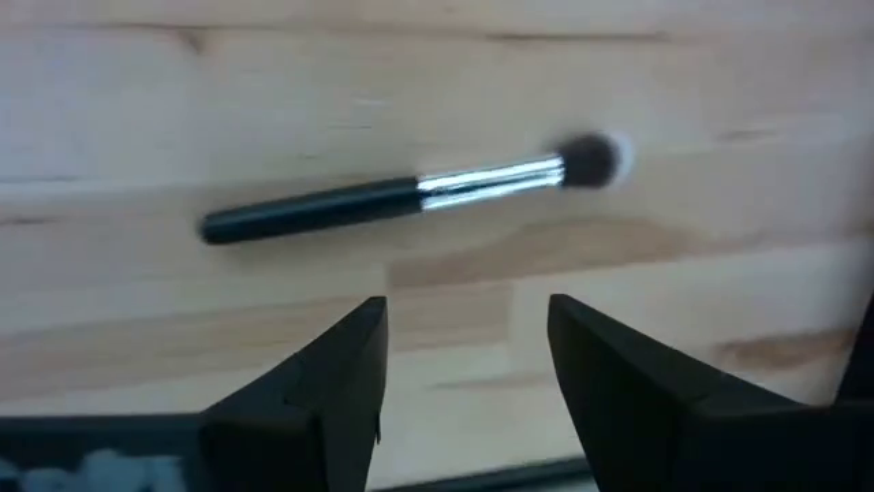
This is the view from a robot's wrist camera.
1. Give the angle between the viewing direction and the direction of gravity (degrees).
26°
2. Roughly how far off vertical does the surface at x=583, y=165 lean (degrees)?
90°
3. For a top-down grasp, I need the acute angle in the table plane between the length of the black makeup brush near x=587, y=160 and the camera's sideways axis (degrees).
5°
